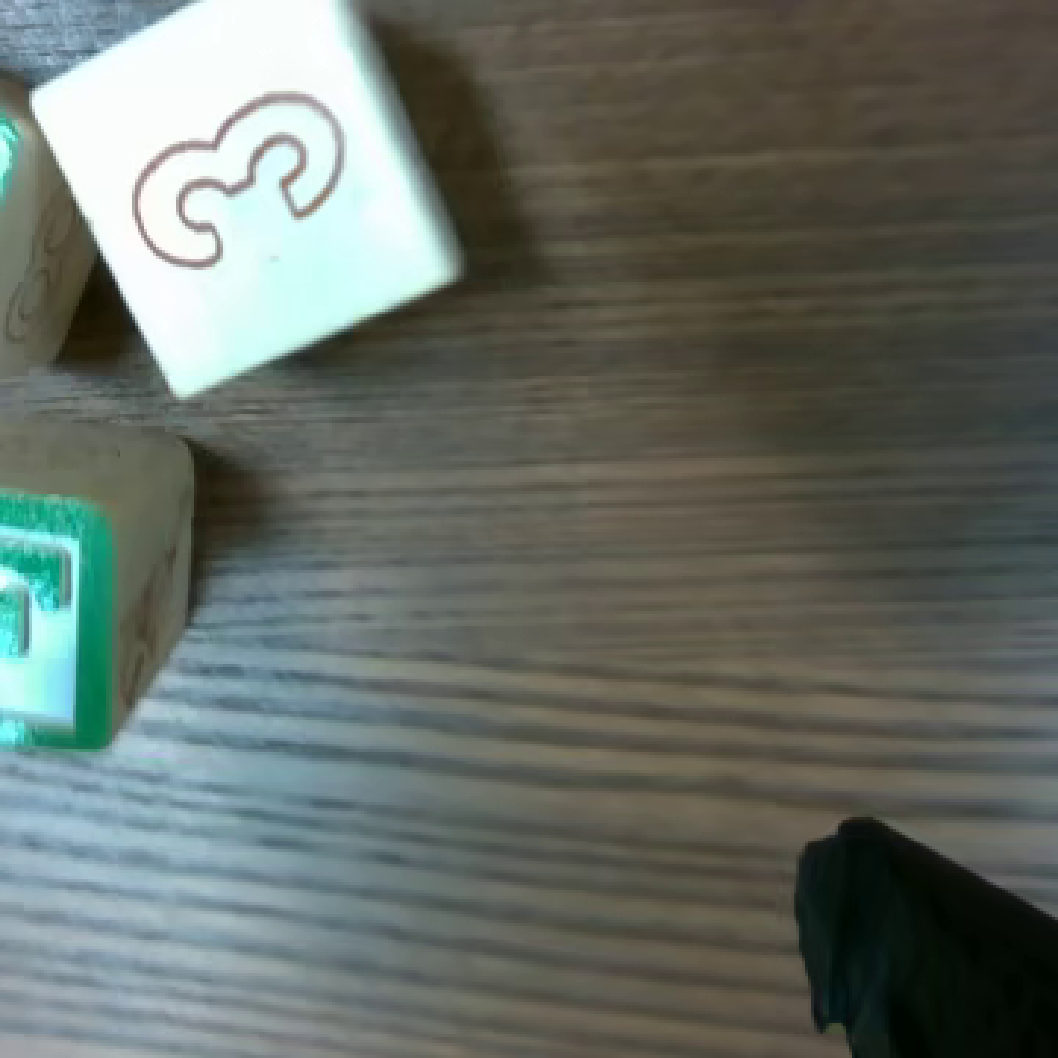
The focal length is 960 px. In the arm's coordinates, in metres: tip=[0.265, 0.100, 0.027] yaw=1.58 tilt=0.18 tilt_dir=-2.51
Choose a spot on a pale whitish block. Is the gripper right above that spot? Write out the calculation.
Pale whitish block: pixel (227, 127)
Spot straight below the gripper: (425, 689)
Offset right in the image: about -0.016 m
Offset up in the image: about 0.069 m
Image right, in the arm's axes = (cos(yaw), sin(yaw)) = (cos(1.58), sin(1.58)) = (-0.009, 1.000)
Image up, in the arm's axes = (-sin(yaw), cos(yaw)) = (-1.000, -0.009)
Move = offset right * image right + offset up * image up = -0.016 * (-0.009, 1.000) + 0.069 * (-1.000, -0.009) = (-0.069, -0.017) m
Goal = tip + move = (0.265, 0.100) + (-0.069, -0.017) = (0.196, 0.083) m
Distance to move = sqrt((-0.069)^2 + (-0.017)^2) = 0.071 m
Lined up (within 0.02 m)? 0.071 >= 0.02, so no
